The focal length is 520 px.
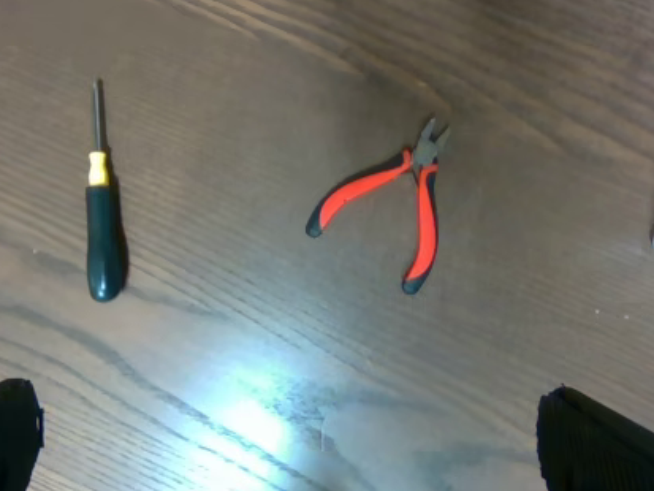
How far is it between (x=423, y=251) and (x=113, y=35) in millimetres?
257

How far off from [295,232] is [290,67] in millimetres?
110

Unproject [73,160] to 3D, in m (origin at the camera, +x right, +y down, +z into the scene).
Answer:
(-0.177, -0.059, 0.345)

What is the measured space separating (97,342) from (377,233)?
20.5 centimetres

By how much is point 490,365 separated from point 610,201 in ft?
0.417

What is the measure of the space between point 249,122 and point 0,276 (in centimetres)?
20.7

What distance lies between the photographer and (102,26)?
1.129ft

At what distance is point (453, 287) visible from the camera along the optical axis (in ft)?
1.103

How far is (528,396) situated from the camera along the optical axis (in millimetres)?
335

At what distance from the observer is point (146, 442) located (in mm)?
343

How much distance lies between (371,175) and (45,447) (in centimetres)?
29.2

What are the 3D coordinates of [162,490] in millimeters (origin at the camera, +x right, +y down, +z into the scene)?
(-111, 165, 343)

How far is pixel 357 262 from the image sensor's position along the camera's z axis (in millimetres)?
338

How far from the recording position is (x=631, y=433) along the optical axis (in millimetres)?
78

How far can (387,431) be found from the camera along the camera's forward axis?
338mm

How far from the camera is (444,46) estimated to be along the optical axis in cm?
33.6

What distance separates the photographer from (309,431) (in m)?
0.340

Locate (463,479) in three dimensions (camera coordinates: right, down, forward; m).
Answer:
(0.086, 0.148, 0.336)
